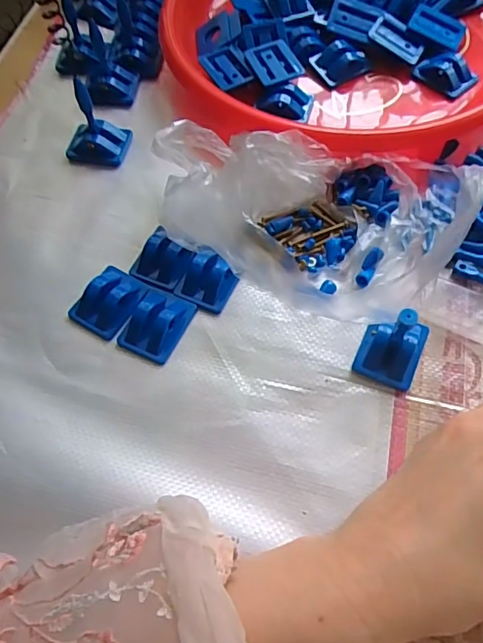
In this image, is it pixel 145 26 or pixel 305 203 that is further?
pixel 145 26

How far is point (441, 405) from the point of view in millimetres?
283

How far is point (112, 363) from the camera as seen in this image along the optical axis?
0.304 meters

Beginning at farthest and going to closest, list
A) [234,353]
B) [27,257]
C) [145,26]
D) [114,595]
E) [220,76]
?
[145,26] > [220,76] > [27,257] > [234,353] > [114,595]

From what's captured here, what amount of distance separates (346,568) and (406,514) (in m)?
0.033

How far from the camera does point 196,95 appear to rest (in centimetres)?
37.7

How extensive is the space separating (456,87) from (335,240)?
0.180 meters

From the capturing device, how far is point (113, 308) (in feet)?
1.021

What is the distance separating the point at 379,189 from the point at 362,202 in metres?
0.015

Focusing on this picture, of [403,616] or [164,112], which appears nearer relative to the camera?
[403,616]

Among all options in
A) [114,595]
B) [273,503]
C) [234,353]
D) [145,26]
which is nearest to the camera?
[114,595]

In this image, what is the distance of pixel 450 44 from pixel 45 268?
36.8 cm

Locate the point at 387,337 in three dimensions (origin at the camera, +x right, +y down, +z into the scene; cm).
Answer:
(8.3, 0.9, 28.6)

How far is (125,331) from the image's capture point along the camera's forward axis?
0.309m

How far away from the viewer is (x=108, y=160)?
38.7cm

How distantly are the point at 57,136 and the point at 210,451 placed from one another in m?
0.289

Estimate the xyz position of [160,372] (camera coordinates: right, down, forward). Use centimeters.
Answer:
(-4.8, 3.0, 29.9)

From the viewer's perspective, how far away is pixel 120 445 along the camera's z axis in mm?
277

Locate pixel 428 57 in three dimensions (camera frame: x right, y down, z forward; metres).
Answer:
(0.154, -0.217, 0.416)

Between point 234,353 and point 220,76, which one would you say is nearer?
point 234,353

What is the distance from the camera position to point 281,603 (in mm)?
189

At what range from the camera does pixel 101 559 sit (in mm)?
185

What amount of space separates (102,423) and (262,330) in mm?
109
